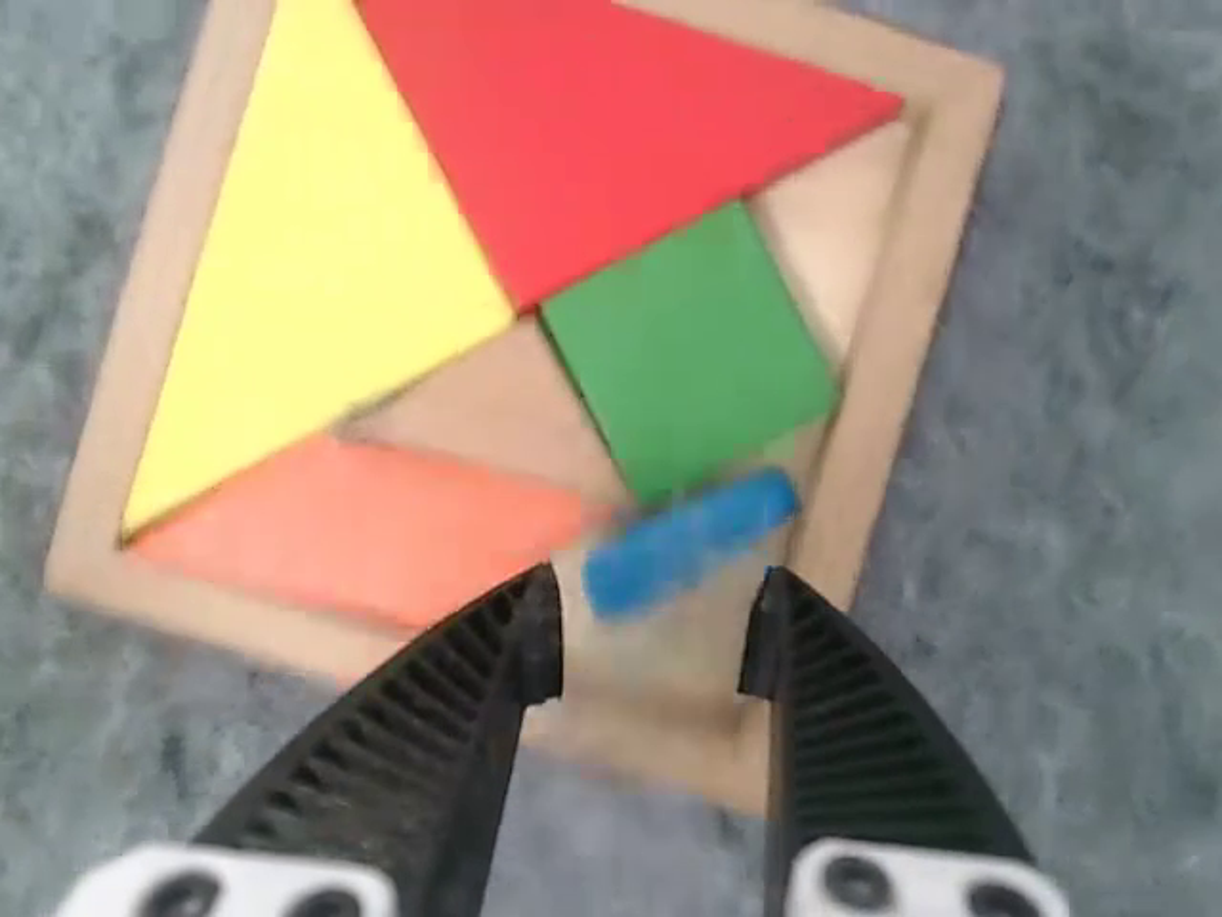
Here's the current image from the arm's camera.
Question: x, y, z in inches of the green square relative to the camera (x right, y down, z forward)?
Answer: (0.6, -0.7, 5.8)

